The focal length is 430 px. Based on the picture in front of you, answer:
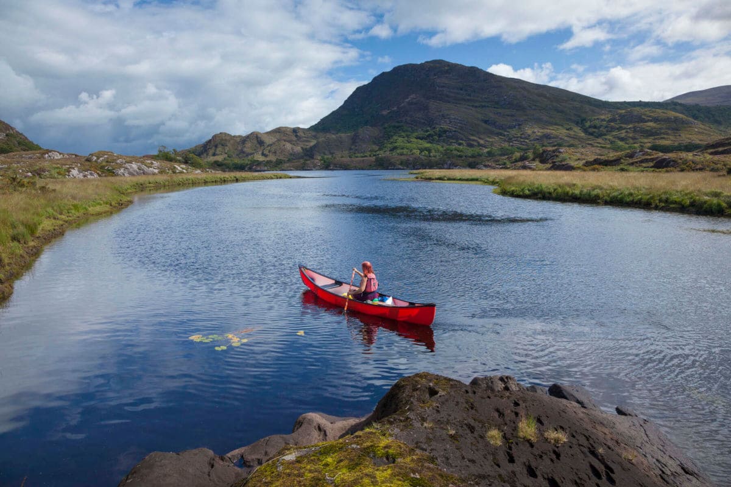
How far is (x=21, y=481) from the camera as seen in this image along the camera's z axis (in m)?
7.97

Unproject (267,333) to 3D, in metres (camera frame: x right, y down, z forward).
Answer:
(-3.58, 3.27, 15.75)

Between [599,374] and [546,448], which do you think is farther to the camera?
[599,374]

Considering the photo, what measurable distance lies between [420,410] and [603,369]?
8026mm

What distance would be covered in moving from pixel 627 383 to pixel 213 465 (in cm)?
1073

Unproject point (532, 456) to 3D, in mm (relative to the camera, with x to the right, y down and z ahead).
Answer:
(2527, 3217, 6535)

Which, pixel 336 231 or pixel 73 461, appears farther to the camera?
pixel 336 231

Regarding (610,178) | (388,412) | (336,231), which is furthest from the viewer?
(610,178)

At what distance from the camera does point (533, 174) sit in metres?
79.8

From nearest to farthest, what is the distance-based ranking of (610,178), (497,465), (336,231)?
(497,465) < (336,231) < (610,178)

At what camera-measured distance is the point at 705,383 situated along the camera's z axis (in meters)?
11.8

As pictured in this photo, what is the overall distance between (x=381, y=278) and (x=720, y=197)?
3934 centimetres

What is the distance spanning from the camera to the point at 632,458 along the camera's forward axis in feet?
22.6

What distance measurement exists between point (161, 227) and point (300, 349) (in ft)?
96.3

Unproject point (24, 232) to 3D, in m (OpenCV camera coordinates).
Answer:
(-21.93, -0.72, 27.78)

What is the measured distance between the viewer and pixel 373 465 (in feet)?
19.0

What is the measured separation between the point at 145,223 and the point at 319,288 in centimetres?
2886

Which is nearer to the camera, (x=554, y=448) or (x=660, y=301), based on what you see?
(x=554, y=448)

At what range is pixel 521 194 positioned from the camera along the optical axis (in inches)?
2512

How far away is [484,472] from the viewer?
20.0 feet

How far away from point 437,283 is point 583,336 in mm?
7669

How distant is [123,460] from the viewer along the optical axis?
8.55 meters

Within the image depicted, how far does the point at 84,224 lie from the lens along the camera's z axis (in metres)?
40.2
